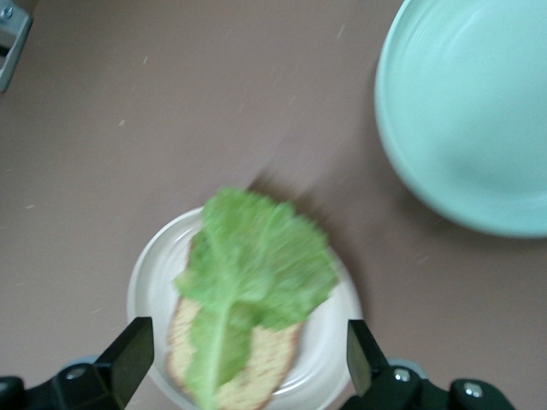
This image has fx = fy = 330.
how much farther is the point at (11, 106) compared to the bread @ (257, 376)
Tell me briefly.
My estimate is 5.1 centimetres.
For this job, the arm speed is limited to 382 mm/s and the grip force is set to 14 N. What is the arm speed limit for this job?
The arm speed limit is 382 mm/s.
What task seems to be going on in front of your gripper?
Assembling a sandwich
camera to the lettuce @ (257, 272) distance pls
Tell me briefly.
Estimated at 24.5 centimetres.
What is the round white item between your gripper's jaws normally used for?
It is a plate, normally used for holding and serving food.
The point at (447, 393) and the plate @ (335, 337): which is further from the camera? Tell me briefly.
The plate @ (335, 337) sits farther back.
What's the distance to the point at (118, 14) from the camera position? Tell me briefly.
About 29.1 centimetres from the camera.
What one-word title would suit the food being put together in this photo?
Sandwich
